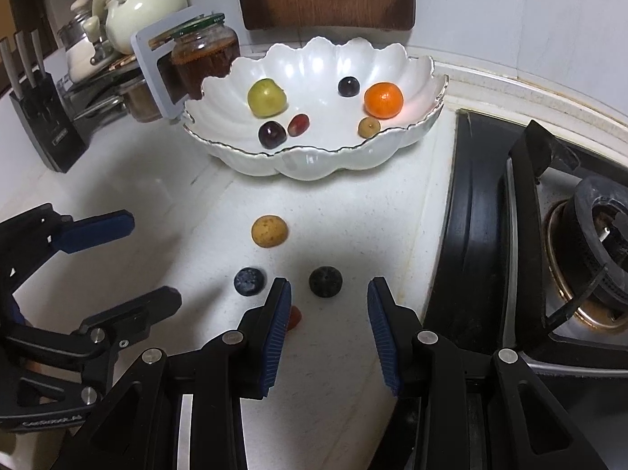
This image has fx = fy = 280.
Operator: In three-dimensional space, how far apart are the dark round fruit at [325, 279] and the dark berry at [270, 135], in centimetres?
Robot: About 16.4 centimetres
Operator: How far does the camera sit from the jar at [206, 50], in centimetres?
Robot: About 29.9 centimetres
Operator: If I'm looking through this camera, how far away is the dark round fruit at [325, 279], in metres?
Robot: About 0.181 metres
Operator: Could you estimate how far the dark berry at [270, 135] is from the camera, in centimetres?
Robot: About 27.4 centimetres
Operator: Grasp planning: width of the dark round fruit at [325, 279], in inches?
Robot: About 0.9 inches
